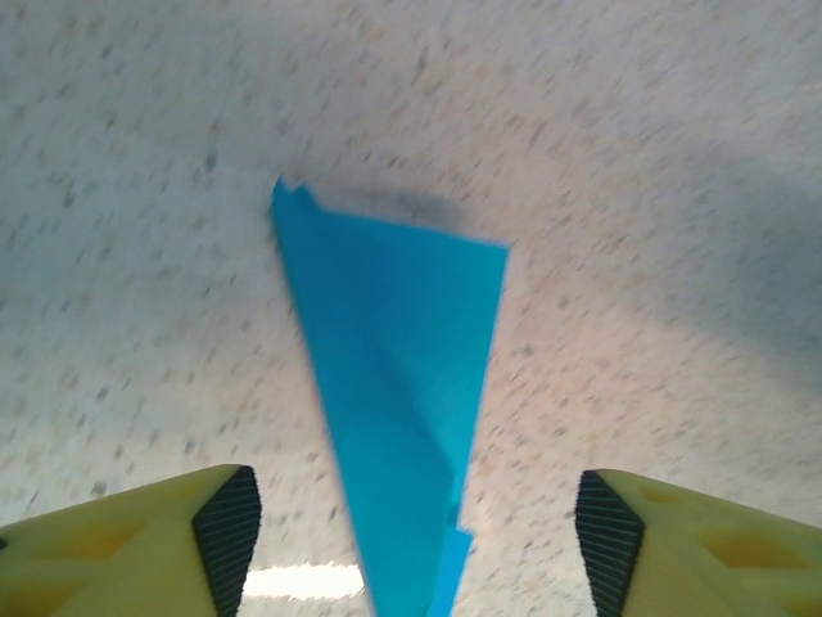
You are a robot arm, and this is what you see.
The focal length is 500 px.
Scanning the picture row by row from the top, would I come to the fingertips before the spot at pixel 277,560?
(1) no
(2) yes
(2) yes
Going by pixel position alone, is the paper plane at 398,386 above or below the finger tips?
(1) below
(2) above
(2) above
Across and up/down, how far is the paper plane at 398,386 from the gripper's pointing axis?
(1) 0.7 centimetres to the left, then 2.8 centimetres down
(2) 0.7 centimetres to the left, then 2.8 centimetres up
(1) 0.7 centimetres to the left, then 2.8 centimetres down
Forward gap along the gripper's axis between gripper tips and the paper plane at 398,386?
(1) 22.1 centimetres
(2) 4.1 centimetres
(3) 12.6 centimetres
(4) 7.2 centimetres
(4) 7.2 centimetres
